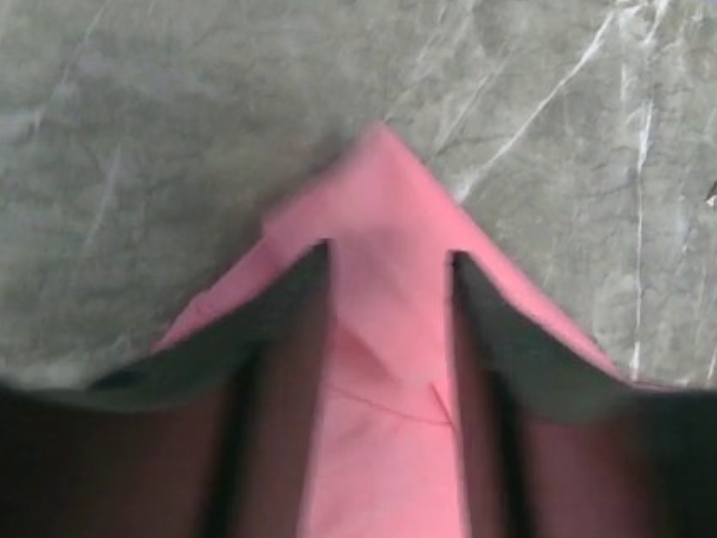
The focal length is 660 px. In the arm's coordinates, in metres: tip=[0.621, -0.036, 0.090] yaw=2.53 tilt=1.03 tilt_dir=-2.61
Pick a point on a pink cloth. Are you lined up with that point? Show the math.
Pink cloth: at (387, 498)
Going straight down, the gripper lands at: (278, 242)
Error right in the image ≈ 0.043 m
Error up in the image ≈ -0.092 m
Image right, in the arm's axes = (cos(yaw), sin(yaw)) = (cos(2.53), sin(2.53)) = (-0.819, 0.574)
Image up, in the arm's axes = (-sin(yaw), cos(yaw)) = (-0.574, -0.819)
Move = error right * image right + error up * image up = 0.043 * (-0.819, 0.574) + (-0.092) * (-0.574, -0.819) = (0.018, 0.100) m
Target = tip + move = (0.621, -0.036) + (0.018, 0.100) = (0.639, 0.064) m
Distance to move = sqrt(0.018^2 + 0.100^2) = 0.102 m
Lined up (within 0.02 m)? 0.102 >= 0.02, so no
